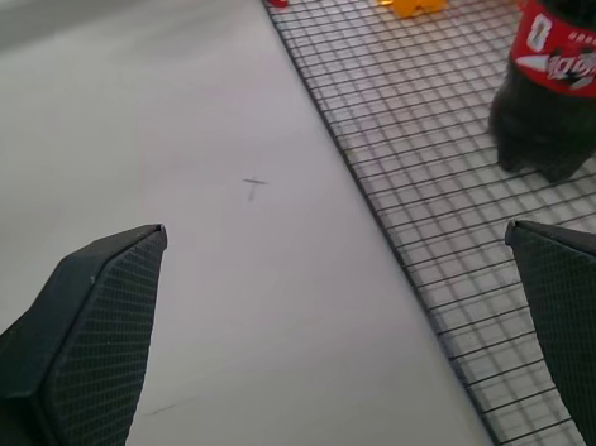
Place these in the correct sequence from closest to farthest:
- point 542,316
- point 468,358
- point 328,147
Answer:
point 542,316 → point 468,358 → point 328,147

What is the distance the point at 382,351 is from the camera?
0.730 ft

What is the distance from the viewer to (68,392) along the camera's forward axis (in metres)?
0.060

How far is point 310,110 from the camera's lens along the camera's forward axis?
1.053 ft

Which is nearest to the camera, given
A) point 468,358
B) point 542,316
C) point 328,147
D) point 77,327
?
point 77,327

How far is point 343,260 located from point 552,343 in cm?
16.6

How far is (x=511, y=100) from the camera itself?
264 millimetres

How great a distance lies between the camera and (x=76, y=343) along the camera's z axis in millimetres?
62

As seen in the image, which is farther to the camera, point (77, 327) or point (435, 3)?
point (435, 3)

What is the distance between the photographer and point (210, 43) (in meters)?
0.368

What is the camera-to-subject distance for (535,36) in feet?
0.764

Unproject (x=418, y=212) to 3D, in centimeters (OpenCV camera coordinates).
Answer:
(6.5, -0.6, 27.0)

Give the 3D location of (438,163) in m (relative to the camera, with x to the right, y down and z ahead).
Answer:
(0.082, -0.035, 0.293)

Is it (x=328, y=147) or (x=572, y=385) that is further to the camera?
(x=328, y=147)

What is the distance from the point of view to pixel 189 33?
0.377m

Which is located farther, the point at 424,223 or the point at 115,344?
the point at 424,223

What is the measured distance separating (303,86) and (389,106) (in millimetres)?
60

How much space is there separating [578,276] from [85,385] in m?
0.074

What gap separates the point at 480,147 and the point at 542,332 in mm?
230

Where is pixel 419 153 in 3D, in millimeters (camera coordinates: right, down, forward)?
(73, -42, 299)

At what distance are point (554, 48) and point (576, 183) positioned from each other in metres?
0.089

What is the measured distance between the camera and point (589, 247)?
0.079 meters

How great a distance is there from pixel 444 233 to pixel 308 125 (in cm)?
10.9
